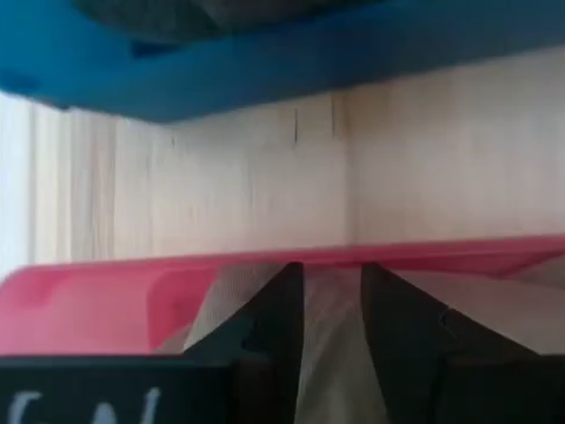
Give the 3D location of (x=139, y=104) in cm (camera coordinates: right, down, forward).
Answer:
(-5.2, -3.9, 14.2)

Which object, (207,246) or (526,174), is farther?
(207,246)

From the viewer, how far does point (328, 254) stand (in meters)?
0.159

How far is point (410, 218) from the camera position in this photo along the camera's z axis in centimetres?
15.6

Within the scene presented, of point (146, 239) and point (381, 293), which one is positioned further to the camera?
point (146, 239)

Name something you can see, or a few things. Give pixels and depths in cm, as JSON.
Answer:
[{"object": "tan hat", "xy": [331, 355], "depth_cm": 14.4}]

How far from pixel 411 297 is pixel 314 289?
0.234 feet

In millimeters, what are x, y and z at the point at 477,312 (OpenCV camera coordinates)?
(69, 36, 131)

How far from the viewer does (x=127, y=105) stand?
0.142 meters

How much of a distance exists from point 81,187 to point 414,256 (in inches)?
6.41

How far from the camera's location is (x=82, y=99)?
4.99 inches

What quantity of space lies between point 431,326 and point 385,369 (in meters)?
0.024

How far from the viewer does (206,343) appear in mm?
64

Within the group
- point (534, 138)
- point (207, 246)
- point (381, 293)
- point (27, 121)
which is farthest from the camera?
point (27, 121)

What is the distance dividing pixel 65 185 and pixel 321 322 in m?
0.147

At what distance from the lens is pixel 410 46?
0.391 feet

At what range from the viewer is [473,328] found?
6.5 cm

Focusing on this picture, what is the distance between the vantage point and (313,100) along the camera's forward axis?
0.545ft
